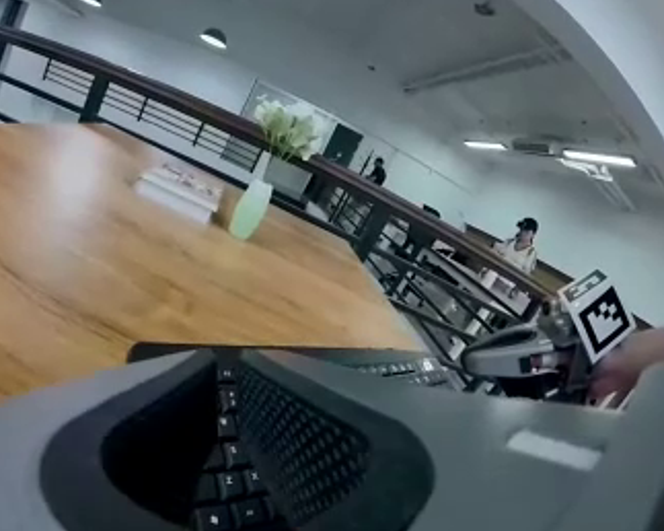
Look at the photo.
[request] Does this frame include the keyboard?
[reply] yes
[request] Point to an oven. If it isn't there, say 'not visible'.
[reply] not visible
